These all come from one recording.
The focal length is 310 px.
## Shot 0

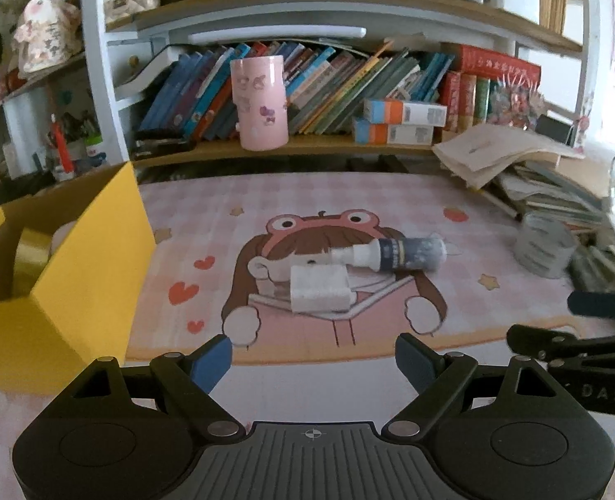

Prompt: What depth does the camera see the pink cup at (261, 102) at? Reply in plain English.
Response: Depth: 44.8 centimeters.

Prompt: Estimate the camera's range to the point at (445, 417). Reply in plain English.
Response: Close to 6.1 centimeters.

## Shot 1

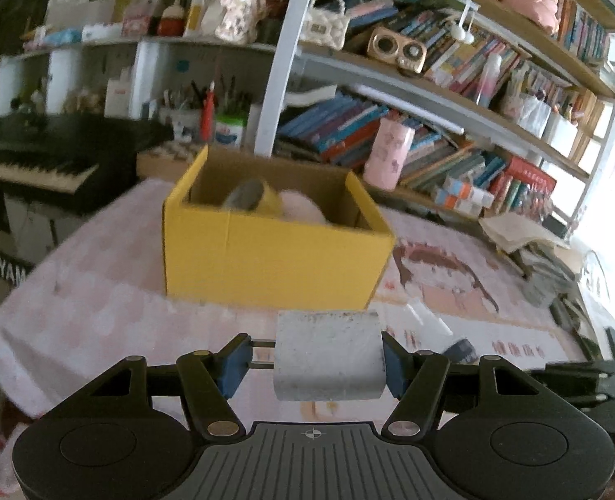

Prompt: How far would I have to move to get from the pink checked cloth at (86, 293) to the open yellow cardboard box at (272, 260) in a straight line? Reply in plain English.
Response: approx 22.1 centimeters

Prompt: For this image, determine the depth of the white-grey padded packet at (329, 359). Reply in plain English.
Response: 12.2 centimeters.

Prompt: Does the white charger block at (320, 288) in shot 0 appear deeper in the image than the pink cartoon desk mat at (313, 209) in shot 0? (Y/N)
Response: N

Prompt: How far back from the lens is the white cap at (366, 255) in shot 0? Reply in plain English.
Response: Depth: 29.0 centimeters.

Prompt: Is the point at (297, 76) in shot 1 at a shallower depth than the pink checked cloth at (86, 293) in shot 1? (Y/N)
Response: N

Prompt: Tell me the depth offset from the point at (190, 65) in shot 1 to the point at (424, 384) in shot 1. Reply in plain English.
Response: Close to -74.3 centimeters.

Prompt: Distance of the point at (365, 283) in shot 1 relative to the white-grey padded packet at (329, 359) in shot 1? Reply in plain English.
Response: Best guess: 22.5 centimeters.

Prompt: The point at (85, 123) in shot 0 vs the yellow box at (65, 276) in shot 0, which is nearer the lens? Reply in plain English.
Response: Going with the yellow box at (65, 276) in shot 0.

